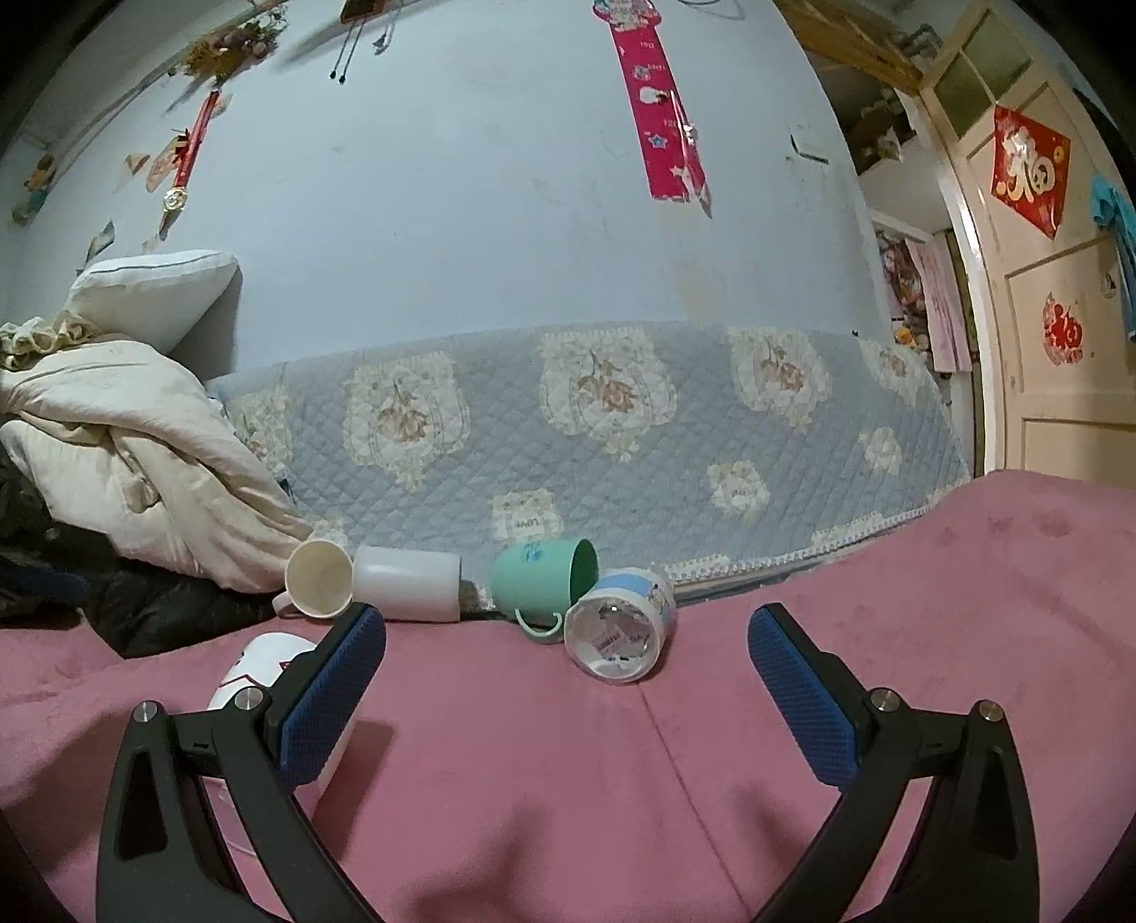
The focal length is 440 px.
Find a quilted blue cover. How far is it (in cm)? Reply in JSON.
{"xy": [603, 426], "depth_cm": 58.6}
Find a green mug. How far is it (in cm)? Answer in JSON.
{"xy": [544, 578], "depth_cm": 39.3}
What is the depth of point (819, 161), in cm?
67.4
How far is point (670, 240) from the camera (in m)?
0.682
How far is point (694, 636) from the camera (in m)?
0.367
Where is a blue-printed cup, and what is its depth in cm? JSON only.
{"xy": [617, 631], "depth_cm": 33.0}
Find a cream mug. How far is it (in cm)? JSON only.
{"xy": [319, 578], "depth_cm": 39.4}
